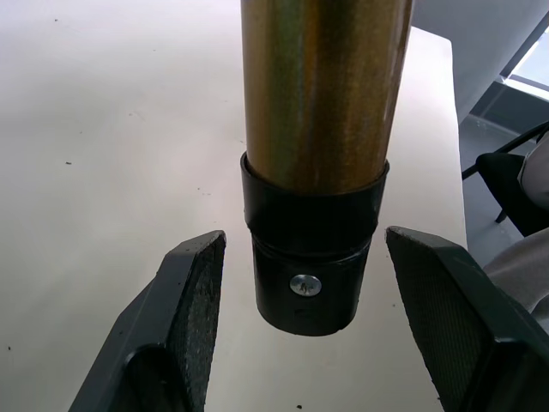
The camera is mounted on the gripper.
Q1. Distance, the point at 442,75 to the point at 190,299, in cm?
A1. 44 cm

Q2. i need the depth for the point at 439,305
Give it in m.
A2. 0.07 m

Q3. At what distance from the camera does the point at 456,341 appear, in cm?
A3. 6 cm

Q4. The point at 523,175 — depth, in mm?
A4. 962 mm

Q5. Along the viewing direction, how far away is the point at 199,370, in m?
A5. 0.07 m

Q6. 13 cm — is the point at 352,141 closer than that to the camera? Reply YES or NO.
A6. YES

